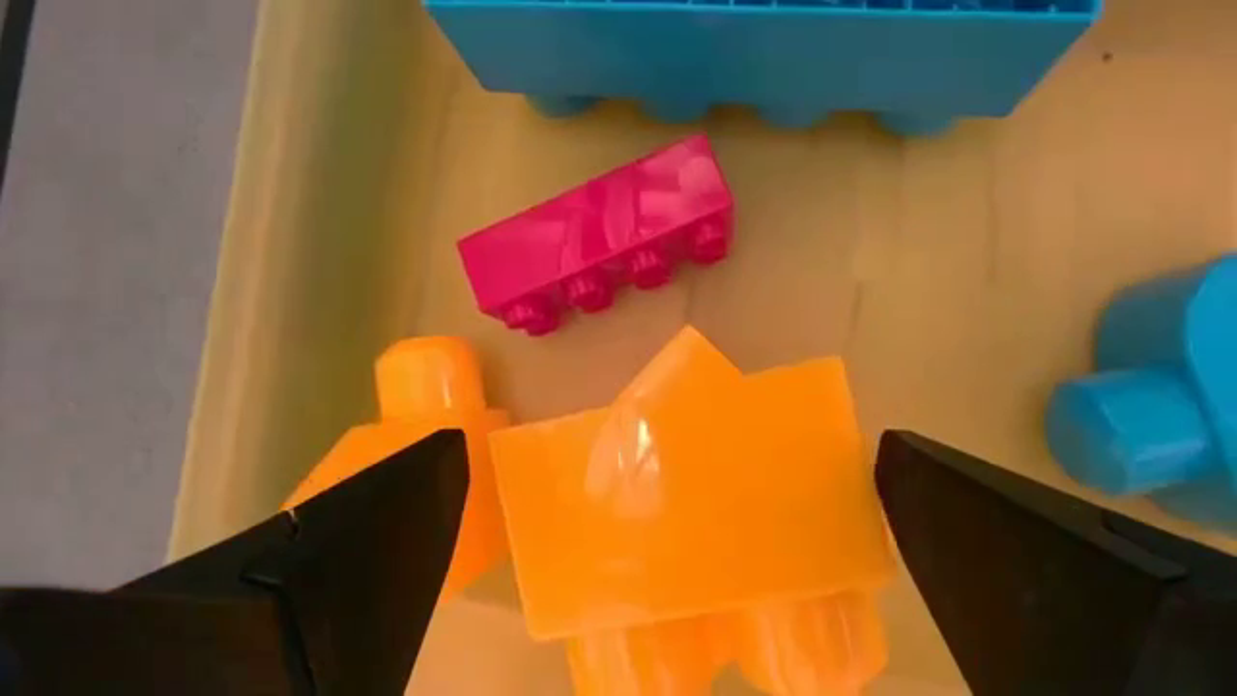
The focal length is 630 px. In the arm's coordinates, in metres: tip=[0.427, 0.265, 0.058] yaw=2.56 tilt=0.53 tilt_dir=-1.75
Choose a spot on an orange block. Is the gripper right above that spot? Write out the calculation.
Orange block: at (675, 482)
Going straight down, the gripper lands at: (680, 463)
Gap right in the picture ≈ -0.001 m
Gap up in the picture ≈ -0.003 m
Picture right, in the arm's axes = (cos(yaw), sin(yaw)) = (cos(2.56), sin(2.56)) = (-0.836, 0.549)
Picture up, in the arm's axes = (-sin(yaw), cos(yaw)) = (-0.549, -0.836)
Move = gap right × picture right + gap up × picture up = -0.001 × (-0.836, 0.549) + (-0.003) × (-0.549, -0.836) = (0.002, 0.002) m
Goal = tip + move = (0.427, 0.265) + (0.002, 0.002) = (0.429, 0.267) m
Distance to move = √(0.002² + 0.002²) = 0.003 m
Lined up (within 0.02 m)? 0.003 < 0.02, so yes
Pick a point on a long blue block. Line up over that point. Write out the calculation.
Long blue block: at (752, 47)
Going straight down, the gripper lands at: (680, 463)
Gap right in the picture ≈ 0.014 m
Gap up in the picture ≈ 0.084 m
Picture right, in the arm's axes = (cos(yaw), sin(yaw)) = (cos(2.56), sin(2.56)) = (-0.836, 0.549)
Picture up, in the arm's axes = (-sin(yaw), cos(yaw)) = (-0.549, -0.836)
Move = gap right × picture right + gap up × picture up = 0.014 × (-0.836, 0.549) + 0.084 × (-0.549, -0.836) = (-0.058, -0.063) m
Goal = tip + move = (0.427, 0.265) + (-0.058, -0.063) = (0.369, 0.202) m
Distance to move = √((-0.058)² + (-0.063)²) = 0.086 m
Already lined up (within 0.02 m)? 0.086 ≥ 0.02, so no
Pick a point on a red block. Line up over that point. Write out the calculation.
Red block: at (602, 231)
Going straight down, the gripper lands at: (680, 463)
Gap right in the picture ≈ -0.020 m
Gap up in the picture ≈ 0.051 m
Picture right, in the arm's axes = (cos(yaw), sin(yaw)) = (cos(2.56), sin(2.56)) = (-0.836, 0.549)
Picture up, in the arm's axes = (-sin(yaw), cos(yaw)) = (-0.549, -0.836)
Move = gap right × picture right + gap up × picture up = -0.020 × (-0.836, 0.549) + 0.051 × (-0.549, -0.836) = (-0.011, -0.054) m
Goal = tip + move = (0.427, 0.265) + (-0.011, -0.054) = (0.416, 0.211) m
Distance to move = √((-0.011)² + (-0.054)²) = 0.055 m
Already lined up (within 0.02 m)? 0.055 ≥ 0.02, so no
